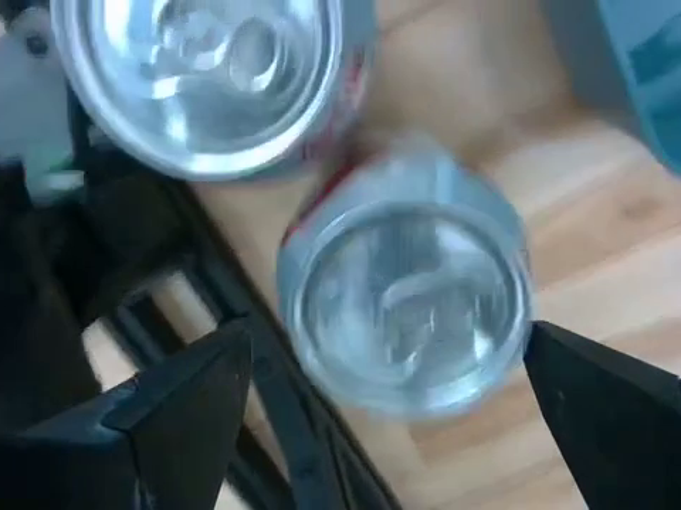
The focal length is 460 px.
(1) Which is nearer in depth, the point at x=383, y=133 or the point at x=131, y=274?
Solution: point at x=131, y=274
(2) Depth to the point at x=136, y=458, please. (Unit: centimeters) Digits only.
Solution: 5.9
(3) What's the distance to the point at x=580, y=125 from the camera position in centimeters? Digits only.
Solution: 20.0
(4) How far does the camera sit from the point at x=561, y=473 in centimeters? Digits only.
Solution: 27.6
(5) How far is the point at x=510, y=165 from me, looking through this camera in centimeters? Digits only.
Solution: 20.9
